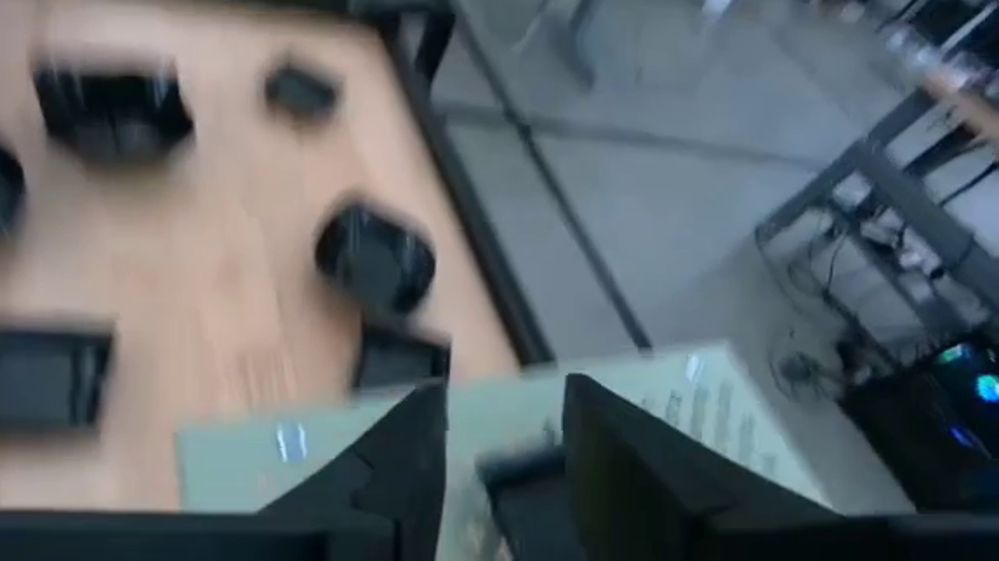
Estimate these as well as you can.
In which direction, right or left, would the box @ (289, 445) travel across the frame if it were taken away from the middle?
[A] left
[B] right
[A]

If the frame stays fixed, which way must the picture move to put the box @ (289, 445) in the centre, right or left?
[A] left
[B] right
[B]

